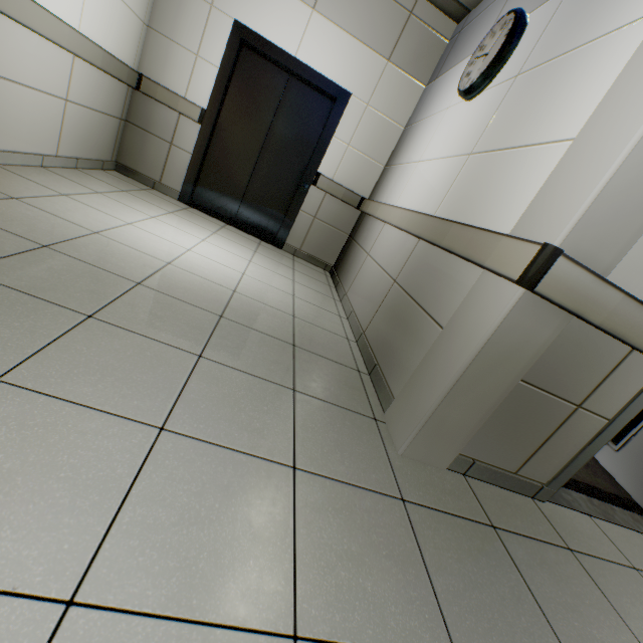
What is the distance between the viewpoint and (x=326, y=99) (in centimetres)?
406

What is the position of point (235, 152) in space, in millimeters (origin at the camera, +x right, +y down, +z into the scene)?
(-1123, -2213, 4203)

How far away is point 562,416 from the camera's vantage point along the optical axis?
164 cm

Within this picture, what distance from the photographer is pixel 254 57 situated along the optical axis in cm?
383

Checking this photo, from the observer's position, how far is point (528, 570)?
52.8 inches

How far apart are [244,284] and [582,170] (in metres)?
2.22

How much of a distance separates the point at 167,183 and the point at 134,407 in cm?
395

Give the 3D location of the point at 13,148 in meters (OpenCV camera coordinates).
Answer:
(-2.45, -1.38, 2.56)

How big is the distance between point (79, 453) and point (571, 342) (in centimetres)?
192

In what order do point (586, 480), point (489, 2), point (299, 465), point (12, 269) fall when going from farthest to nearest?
point (489, 2)
point (586, 480)
point (12, 269)
point (299, 465)

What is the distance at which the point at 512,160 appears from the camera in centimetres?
175

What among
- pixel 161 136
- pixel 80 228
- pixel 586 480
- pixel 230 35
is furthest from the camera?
pixel 161 136

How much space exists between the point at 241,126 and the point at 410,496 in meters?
4.45

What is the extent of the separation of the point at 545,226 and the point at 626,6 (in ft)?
3.60

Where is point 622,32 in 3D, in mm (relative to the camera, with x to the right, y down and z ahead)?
(1299, -1247, 1388)

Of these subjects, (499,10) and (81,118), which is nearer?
(499,10)

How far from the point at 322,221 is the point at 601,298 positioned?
12.0 ft

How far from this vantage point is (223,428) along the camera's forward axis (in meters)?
1.24

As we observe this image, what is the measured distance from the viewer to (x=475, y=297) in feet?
5.08

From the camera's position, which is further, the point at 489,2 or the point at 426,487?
the point at 489,2

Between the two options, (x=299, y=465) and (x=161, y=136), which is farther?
(x=161, y=136)

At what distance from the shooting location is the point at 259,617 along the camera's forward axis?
777 millimetres

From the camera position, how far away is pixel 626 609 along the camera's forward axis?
1411 mm
